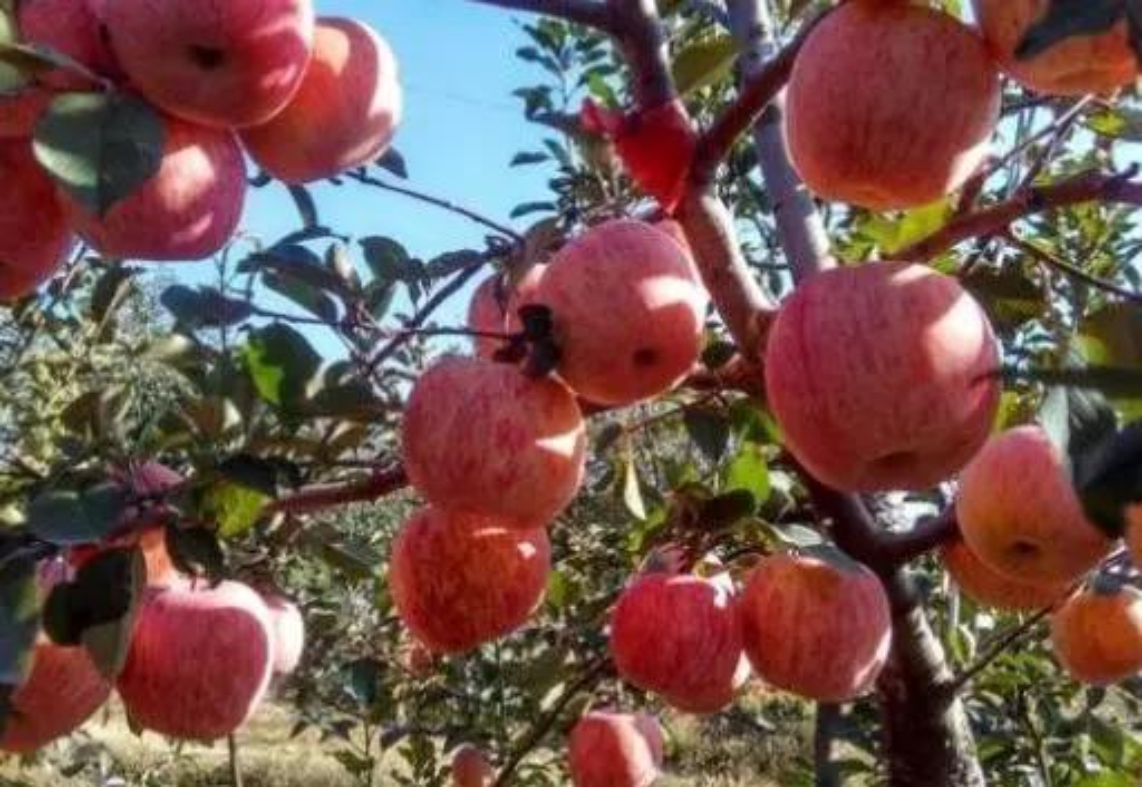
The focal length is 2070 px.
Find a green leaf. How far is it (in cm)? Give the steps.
Location: (99, 146)
Edge pixels: (34, 143), (161, 148)
Apparent size = √((161 - 34)² + (148 - 143)²) = 127 px
True size ≈ 4.7 cm
Distance = focal length · true size / apparent size = 2070 · 4.7 / 127 = 76.6 cm
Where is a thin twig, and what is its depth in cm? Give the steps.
Location: (438, 203)
Edge pixels: (349, 172), (523, 237)
Apparent size = √((523 - 349)² + (237 - 172)²) = 186 px
True size ≈ 8.9 cm
Distance = focal length · true size / apparent size = 2070 · 8.9 / 186 = 99.0 cm
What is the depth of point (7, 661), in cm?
86.4
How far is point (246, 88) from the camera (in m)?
0.851
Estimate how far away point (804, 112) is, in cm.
88.0
